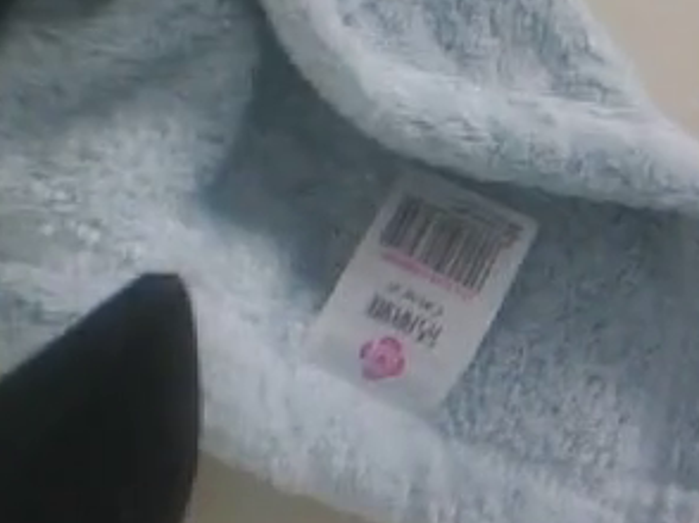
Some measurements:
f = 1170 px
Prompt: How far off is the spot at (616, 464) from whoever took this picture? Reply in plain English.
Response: The spot at (616, 464) sits 23.9 cm from the camera.

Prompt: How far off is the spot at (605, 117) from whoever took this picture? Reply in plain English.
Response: The spot at (605, 117) sits 22.8 cm from the camera.

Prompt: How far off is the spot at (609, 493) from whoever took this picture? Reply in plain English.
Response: The spot at (609, 493) sits 23.8 cm from the camera.

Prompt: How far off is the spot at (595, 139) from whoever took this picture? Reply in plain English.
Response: The spot at (595, 139) sits 22.3 cm from the camera.

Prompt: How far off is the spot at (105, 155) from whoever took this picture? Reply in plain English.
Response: The spot at (105, 155) sits 20.8 cm from the camera.

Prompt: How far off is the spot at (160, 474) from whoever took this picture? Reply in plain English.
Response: The spot at (160, 474) sits 11.2 cm from the camera.

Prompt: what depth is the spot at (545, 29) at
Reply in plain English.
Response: The distance from the camera to the spot at (545, 29) is 24.1 cm.

